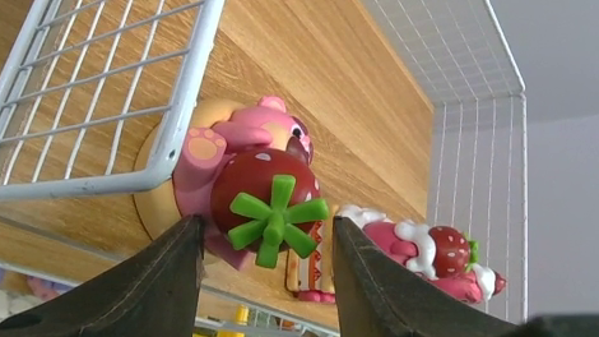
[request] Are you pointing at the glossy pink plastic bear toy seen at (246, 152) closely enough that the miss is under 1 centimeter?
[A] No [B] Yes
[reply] [A] No
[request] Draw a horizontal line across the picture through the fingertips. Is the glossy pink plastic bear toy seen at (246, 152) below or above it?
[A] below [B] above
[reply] [B] above
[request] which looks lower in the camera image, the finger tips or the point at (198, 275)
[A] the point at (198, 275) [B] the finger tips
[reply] [A] the point at (198, 275)
